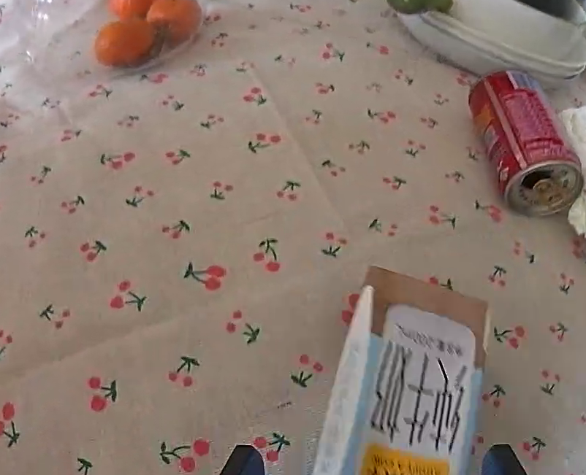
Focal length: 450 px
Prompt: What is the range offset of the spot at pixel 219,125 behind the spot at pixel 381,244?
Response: 3.6 cm

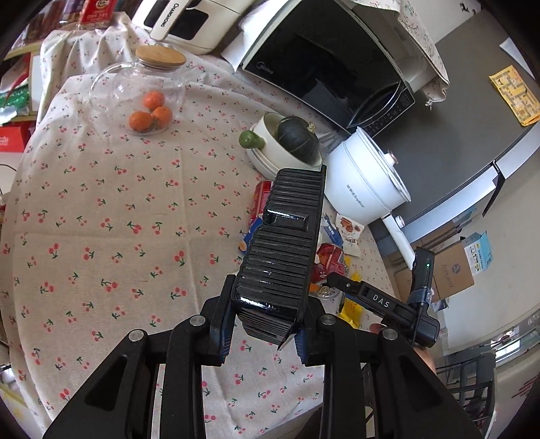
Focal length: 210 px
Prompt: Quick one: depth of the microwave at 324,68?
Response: 33.8 cm

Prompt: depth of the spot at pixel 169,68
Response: 20.4 cm

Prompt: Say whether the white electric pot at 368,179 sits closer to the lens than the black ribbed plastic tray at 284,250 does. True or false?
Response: False

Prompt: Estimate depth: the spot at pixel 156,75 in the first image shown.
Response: 26.7 cm

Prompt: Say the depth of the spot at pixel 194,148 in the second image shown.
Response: 32.1 cm

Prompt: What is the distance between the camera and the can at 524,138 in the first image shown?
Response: 21.5 cm

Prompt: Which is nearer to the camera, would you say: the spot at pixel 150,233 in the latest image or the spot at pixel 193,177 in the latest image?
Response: The spot at pixel 150,233 in the latest image

